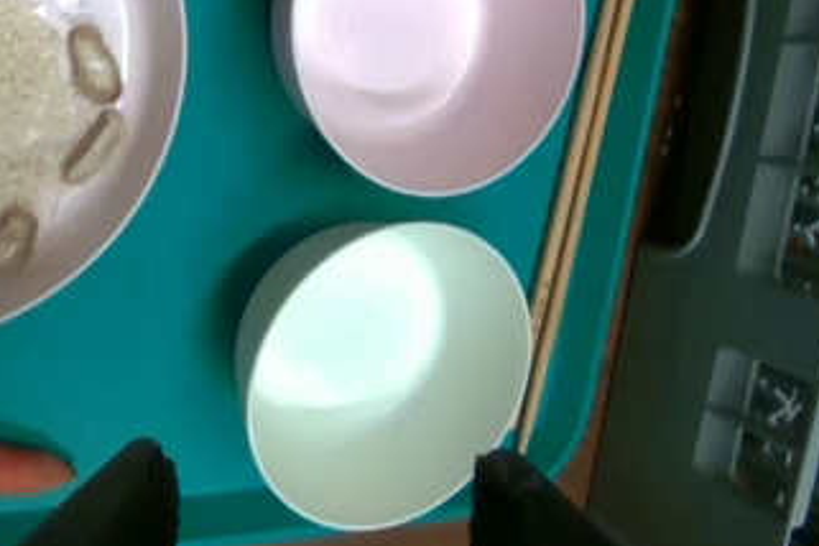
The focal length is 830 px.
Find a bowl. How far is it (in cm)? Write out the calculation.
Pixel: (383, 327)
Edges: (383, 225), (383, 526)
Size in the image = 526 - 225 = 301 px
Actual size ≈ 11.5 cm
Distance from the camera = focal length · actual size / size in the image = 830 · 11.5 / 301 = 31.7 cm
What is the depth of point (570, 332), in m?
0.398
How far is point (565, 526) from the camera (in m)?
0.072
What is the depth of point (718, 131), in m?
0.383
